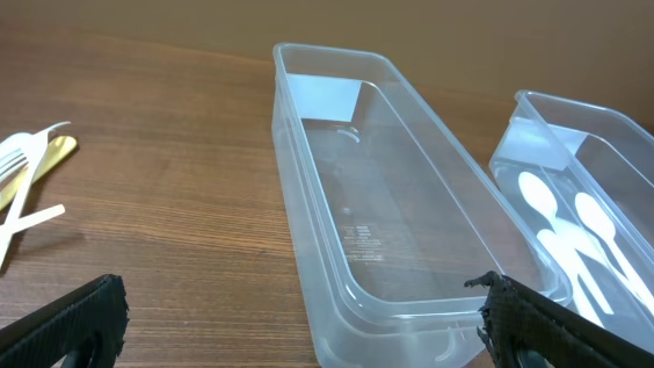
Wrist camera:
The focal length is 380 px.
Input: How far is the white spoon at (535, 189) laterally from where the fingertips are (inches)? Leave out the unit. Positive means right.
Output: 10.3
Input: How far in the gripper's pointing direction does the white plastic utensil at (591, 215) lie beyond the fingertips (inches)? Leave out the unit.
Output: 9.9
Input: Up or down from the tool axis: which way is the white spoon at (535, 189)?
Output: down
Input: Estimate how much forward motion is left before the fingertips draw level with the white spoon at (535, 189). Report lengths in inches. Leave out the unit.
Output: 11.9
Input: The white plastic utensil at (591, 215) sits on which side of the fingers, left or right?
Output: right
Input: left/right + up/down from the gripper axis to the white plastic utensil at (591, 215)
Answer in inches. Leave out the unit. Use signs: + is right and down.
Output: 11.6, 5.9
